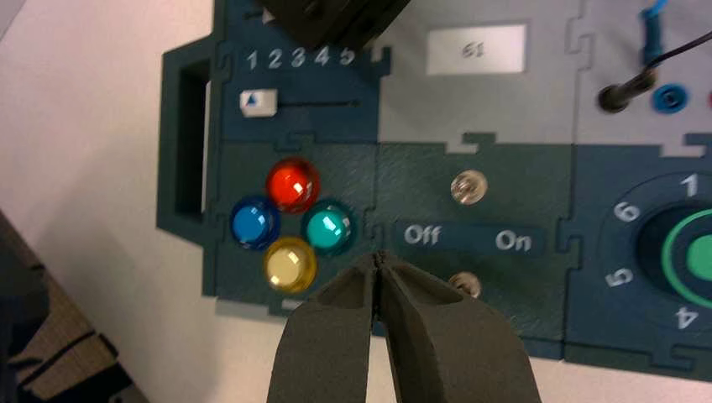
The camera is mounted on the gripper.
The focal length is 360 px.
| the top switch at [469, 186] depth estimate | 18.9 cm. |
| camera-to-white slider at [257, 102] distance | 20.4 cm. |
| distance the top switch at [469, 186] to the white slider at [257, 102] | 12.7 cm. |
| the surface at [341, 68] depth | 20.7 cm. |
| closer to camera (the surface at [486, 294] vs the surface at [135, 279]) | The surface at [486, 294]. |
